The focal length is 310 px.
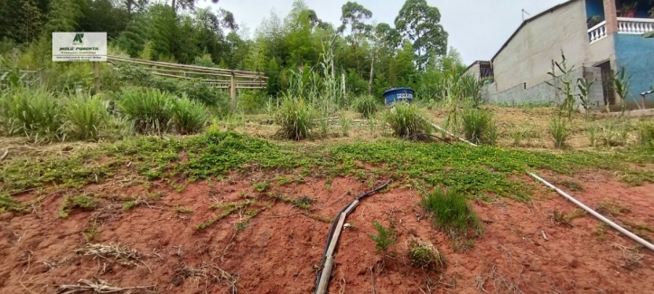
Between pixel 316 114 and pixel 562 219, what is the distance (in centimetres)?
260

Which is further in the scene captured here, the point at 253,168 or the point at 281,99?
the point at 281,99

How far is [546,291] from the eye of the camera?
1309 mm

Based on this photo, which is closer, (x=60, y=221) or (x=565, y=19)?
(x=60, y=221)

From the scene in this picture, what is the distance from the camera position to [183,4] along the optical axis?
54.7 ft

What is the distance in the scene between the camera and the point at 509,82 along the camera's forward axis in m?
12.3

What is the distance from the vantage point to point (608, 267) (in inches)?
56.6

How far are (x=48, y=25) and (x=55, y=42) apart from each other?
288 inches

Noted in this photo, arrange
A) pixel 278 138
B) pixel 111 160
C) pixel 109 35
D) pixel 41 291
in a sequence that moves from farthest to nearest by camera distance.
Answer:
1. pixel 109 35
2. pixel 278 138
3. pixel 111 160
4. pixel 41 291

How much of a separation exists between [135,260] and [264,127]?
106 inches

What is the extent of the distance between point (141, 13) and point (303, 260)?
15.3 meters

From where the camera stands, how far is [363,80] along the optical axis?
40.3 feet

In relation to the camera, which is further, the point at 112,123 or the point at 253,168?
the point at 112,123

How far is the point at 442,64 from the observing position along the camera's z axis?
647 inches

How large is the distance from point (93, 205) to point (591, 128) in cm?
484

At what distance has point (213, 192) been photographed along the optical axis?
185 centimetres

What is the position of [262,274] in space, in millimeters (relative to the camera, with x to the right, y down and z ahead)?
(-280, 553, 1354)

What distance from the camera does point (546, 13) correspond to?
10172 mm

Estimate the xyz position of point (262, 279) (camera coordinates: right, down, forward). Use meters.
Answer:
(-0.28, 0.57, 1.33)

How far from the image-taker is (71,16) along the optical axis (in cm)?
923

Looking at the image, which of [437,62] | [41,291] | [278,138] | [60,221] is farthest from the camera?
[437,62]

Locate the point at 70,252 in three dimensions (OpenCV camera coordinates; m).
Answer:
(-1.08, 0.45, 1.31)

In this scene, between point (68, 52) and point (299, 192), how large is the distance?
11.3 feet
